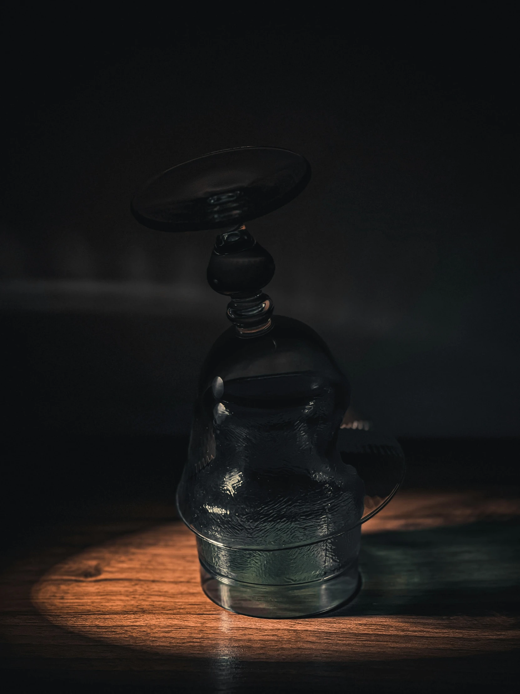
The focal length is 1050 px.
Looking through the camera, the textured glass tumbler at <281, 577> is about 0.44 m away.
